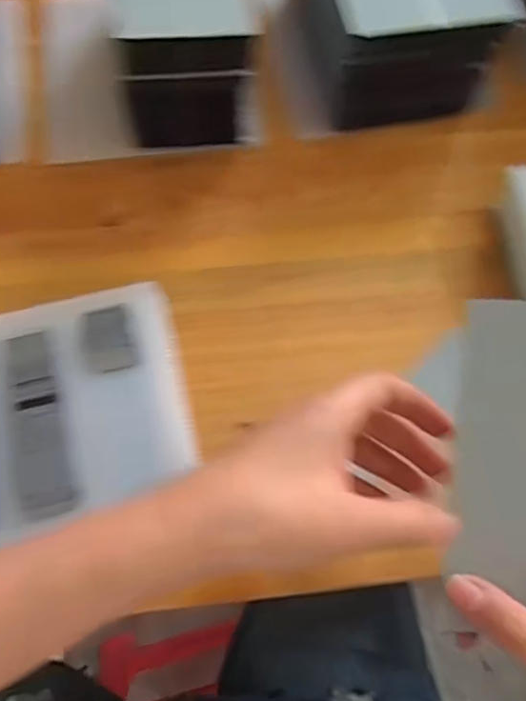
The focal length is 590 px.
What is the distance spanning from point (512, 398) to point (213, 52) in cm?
26.2

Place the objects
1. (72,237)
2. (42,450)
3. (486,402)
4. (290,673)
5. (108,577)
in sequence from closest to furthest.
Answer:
(108,577), (486,402), (42,450), (72,237), (290,673)

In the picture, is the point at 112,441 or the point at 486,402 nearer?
the point at 486,402

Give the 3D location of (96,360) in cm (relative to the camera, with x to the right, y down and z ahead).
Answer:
(-10.2, 0.6, 35.5)

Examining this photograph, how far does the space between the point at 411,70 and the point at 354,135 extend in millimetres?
58

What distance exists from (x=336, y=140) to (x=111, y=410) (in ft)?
0.84

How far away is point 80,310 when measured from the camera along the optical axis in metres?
0.36

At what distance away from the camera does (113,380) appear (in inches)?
13.91

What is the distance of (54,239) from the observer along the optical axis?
39.3 centimetres

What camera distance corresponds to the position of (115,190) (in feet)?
1.33

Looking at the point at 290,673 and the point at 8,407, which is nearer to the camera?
the point at 8,407

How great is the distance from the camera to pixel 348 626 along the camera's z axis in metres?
0.55

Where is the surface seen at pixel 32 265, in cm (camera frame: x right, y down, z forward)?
(-15.5, -5.7, 38.5)

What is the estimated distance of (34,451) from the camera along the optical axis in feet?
1.10

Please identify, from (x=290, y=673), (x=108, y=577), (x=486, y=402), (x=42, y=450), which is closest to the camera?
(x=108, y=577)

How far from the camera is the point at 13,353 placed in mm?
351

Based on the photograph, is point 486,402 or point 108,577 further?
point 486,402

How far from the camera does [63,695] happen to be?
0.57 m

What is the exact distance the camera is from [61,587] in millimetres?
217

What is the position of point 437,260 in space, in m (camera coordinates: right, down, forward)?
(0.122, -0.064, 0.416)

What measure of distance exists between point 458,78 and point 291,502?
33.0cm

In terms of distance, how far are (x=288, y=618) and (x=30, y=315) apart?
14.45 inches

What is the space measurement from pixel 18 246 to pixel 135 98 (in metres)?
0.13
